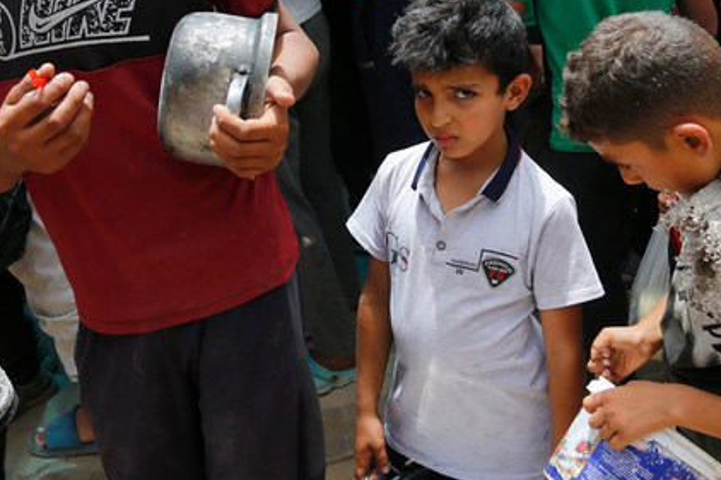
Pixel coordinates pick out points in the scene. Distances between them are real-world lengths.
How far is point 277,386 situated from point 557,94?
1425 mm

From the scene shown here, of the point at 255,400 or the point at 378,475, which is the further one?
the point at 378,475

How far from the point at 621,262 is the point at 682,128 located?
166 cm

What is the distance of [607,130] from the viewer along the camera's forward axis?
1555mm

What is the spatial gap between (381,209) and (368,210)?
0.04m

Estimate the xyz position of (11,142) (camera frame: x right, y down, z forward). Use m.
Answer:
(-0.55, -0.16, 1.44)

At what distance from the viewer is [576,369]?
1.99m

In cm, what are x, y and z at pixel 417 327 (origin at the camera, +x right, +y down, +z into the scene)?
(15, 20, 209)

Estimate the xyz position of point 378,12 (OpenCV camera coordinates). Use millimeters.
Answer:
(69, -803, 2967)

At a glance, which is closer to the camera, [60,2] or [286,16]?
[60,2]

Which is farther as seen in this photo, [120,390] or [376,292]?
[376,292]

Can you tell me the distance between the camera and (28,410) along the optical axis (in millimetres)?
3652

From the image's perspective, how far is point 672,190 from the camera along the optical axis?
1.60m

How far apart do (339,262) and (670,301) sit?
72.0 inches

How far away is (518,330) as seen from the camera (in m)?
2.03

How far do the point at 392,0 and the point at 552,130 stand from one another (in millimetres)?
718

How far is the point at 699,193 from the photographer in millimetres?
1499

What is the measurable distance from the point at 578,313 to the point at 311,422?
2.11 ft

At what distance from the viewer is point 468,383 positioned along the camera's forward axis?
6.79 feet

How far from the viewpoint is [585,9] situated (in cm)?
257

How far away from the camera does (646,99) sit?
4.84ft
